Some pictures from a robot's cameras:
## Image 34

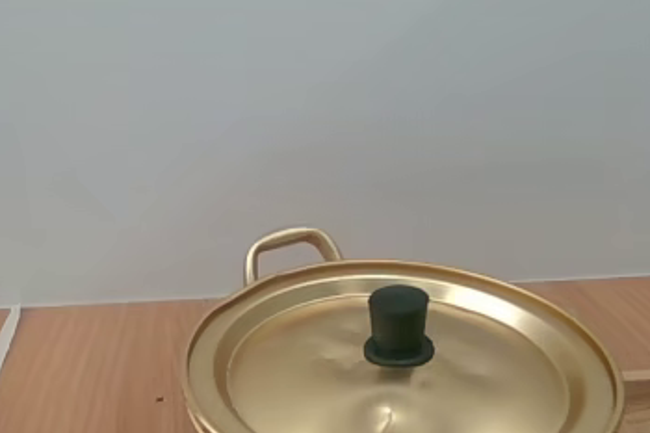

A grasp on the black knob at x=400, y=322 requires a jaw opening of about 2.0 cm.
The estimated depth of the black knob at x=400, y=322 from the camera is 27.2 cm.
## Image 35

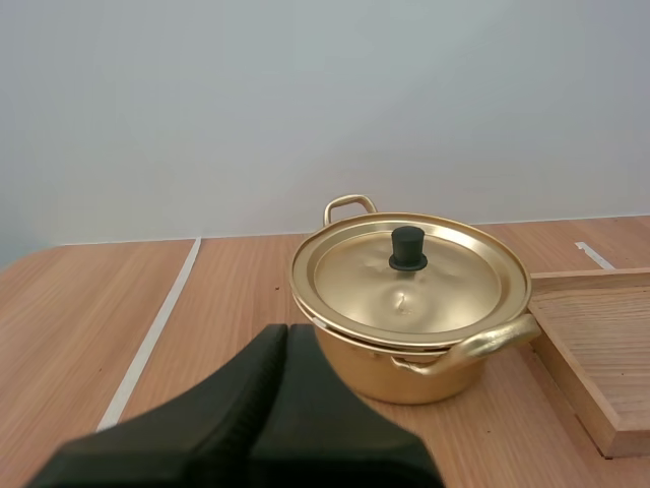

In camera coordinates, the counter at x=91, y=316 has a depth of 37.1 cm.
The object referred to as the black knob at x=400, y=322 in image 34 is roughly 3.2 cm long.
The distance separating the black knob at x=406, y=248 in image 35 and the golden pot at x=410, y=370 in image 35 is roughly 8.3 cm.
